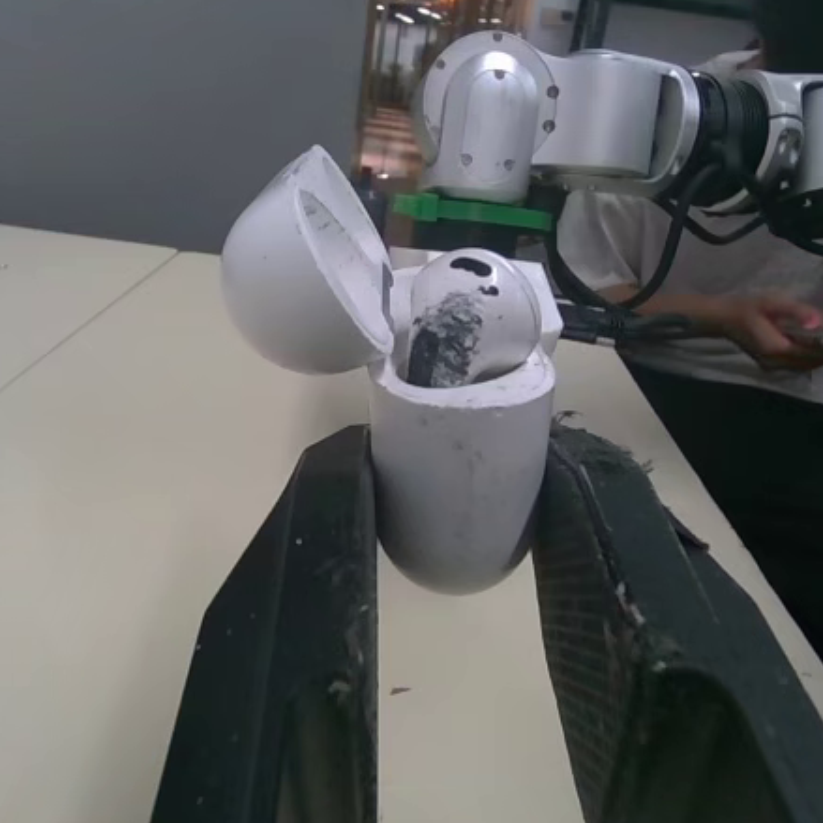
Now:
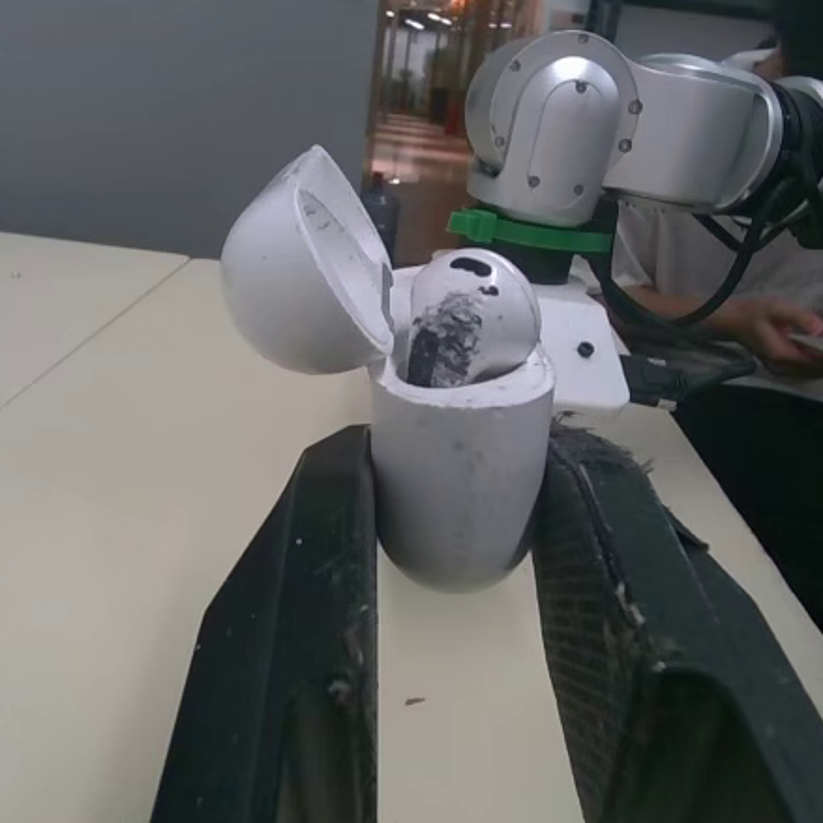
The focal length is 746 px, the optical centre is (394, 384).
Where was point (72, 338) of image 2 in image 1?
[60, 331]
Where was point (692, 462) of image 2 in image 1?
[677, 459]
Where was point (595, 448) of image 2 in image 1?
on the gripper
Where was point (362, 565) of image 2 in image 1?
on the gripper
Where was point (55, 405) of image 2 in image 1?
[44, 399]
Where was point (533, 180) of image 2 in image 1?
moved
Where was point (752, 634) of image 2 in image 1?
on the gripper
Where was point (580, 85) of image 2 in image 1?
moved
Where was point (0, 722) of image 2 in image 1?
out of view
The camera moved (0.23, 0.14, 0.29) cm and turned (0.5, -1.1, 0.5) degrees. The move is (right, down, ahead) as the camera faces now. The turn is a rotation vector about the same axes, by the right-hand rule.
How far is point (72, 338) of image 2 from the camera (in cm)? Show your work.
Same point in image 1: (60, 331)
Lens distortion: small
Corrected for the turn = (60, 331) rotated by (-0.5, 1.1, -0.5) degrees = (77, 341)
Parallax in x = 77 - 72 = 5 px, too small to triangulate
Estimated depth ≈ 49.3 cm
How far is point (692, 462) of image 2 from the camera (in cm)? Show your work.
Same point in image 1: (677, 459)
Lens distortion: small
Corrected for the turn = (677, 459) rotated by (-0.5, 1.1, -0.5) degrees = (694, 464)
Parallax in x = 694 - 692 = 2 px, too small to triangulate
Estimated depth ≈ 45.2 cm
